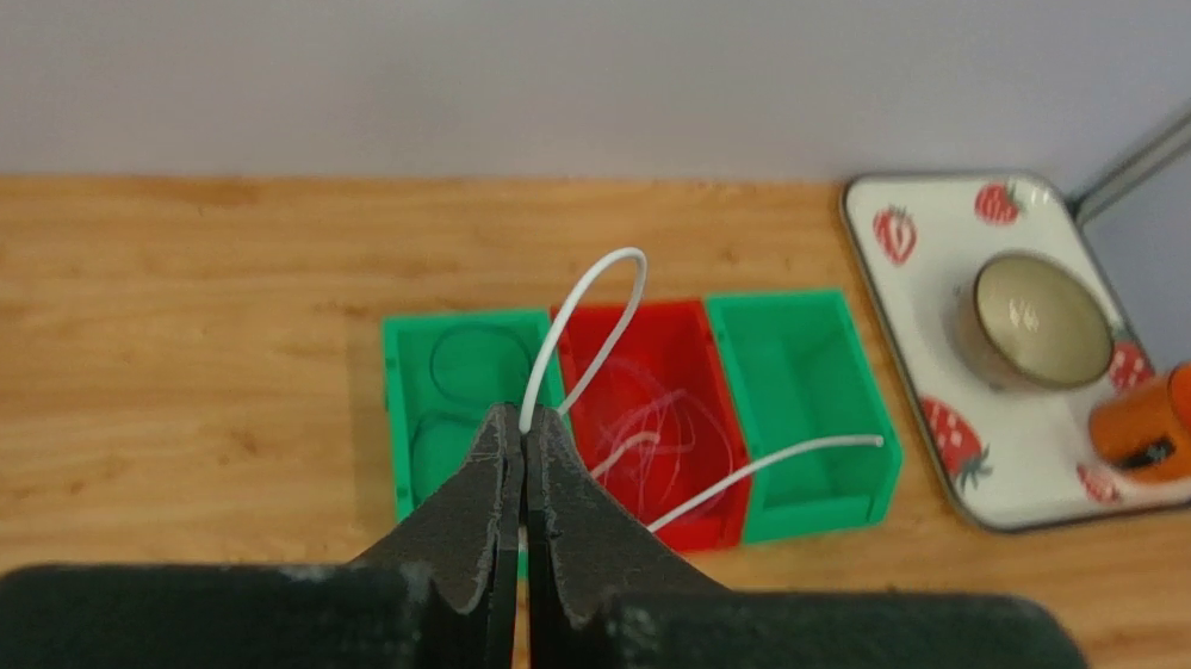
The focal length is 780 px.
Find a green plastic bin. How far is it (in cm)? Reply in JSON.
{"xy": [786, 333], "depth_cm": 65.5}
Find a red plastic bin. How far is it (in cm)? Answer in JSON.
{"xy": [658, 392], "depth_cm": 63.1}
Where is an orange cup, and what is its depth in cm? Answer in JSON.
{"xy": [1183, 426], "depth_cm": 59.6}
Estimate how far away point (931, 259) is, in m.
0.749
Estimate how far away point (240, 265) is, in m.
0.623
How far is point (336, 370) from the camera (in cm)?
59.7
